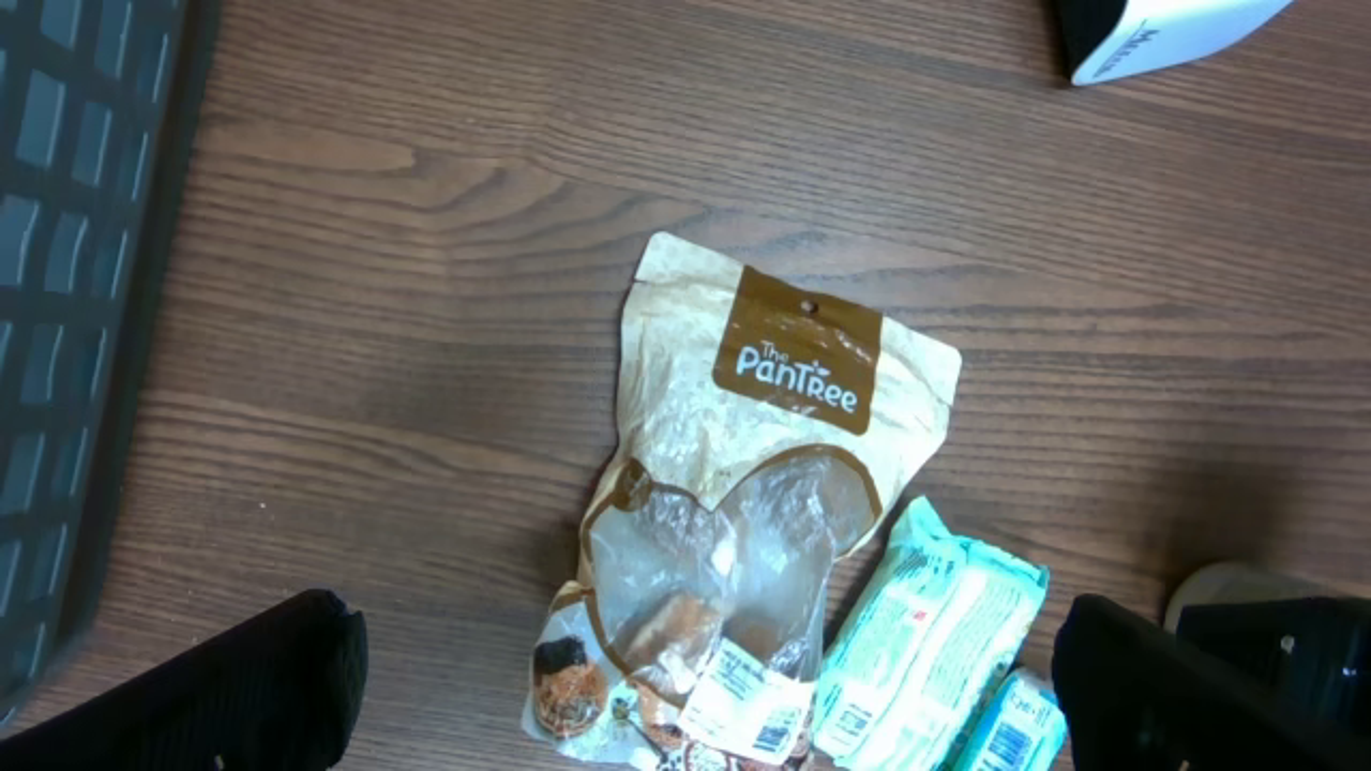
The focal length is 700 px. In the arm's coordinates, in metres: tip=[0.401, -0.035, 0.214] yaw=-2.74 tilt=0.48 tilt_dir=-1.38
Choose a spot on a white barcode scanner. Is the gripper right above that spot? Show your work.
White barcode scanner: at (1125, 35)
Spot straight below the gripper: (637, 473)
Error right in the image ≈ 0.201 m
Error up in the image ≈ 0.184 m
Image right, in the arm's axes = (cos(yaw), sin(yaw)) = (cos(-2.74), sin(-2.74)) = (-0.920, -0.391)
Image up, in the arm's axes = (-sin(yaw), cos(yaw)) = (0.391, -0.920)
Move = error right * image right + error up * image up = 0.201 * (-0.920, -0.391) + 0.184 * (0.391, -0.920) = (-0.113, -0.248) m
Goal = tip + move = (0.401, -0.035) + (-0.113, -0.248) = (0.288, -0.283) m
Length of the move = sqrt((-0.113)^2 + (-0.248)^2) = 0.273 m
Lined up (within 0.02 m)? 0.273 >= 0.02, so no
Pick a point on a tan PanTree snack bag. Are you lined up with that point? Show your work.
Tan PanTree snack bag: at (787, 392)
Spot straight below the gripper: (637, 473)
Error right in the image ≈ 0.061 m
Error up in the image ≈ 0.033 m
Image right, in the arm's axes = (cos(yaw), sin(yaw)) = (cos(-2.74), sin(-2.74)) = (-0.920, -0.391)
Image up, in the arm's axes = (-sin(yaw), cos(yaw)) = (0.391, -0.920)
Move = error right * image right + error up * image up = 0.061 * (-0.920, -0.391) + 0.033 * (0.391, -0.920) = (-0.043, -0.054) m
Goal = tip + move = (0.401, -0.035) + (-0.043, -0.054) = (0.358, -0.089) m
Length of the move = sqrt((-0.043)^2 + (-0.054)^2) = 0.069 m
Lined up (within 0.02 m)? 0.069 >= 0.02, so no
